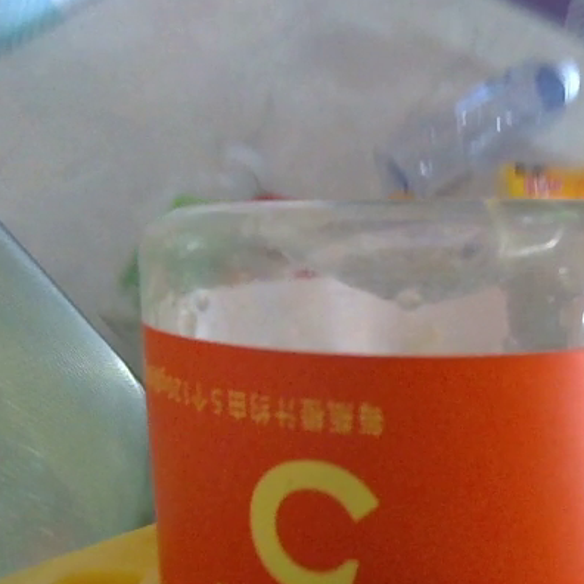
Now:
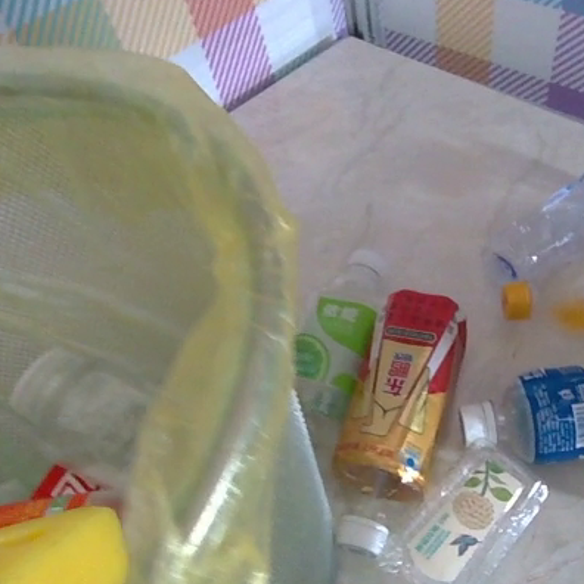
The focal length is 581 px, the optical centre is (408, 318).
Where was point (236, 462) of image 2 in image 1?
out of view
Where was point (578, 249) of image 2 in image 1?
[486, 160]
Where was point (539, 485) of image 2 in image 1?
hidden
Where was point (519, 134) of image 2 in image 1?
[454, 24]
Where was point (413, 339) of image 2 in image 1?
hidden
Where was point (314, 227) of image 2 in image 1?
[207, 118]
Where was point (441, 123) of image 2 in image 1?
[369, 5]
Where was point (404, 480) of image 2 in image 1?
hidden
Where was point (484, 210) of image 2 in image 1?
[397, 109]
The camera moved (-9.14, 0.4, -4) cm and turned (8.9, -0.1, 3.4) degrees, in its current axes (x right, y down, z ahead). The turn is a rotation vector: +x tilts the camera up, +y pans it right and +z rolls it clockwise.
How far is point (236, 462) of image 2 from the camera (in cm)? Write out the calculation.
In image 1: out of view, so can't triangulate
Estimated depth ~ 12.6 cm
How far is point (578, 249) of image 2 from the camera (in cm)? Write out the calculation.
In image 1: (486, 160)
Lens distortion: small
Corrected for the turn = (486, 160) rotated by (-8.9, 0.1, -3.4) degrees = (478, 249)
Shift in x = 478 - 578 = -100 px
Pixels from centre = 478 - 408 = 70 px
Depth = (focal length * move right - pixels from centre * move ahead) / shift = (581 * (-9.14) - 70 * (-4)) / (-100) = (-5310.34 - (-280)) / (-100) = -5030.34 / (-100) = 50.3 cm
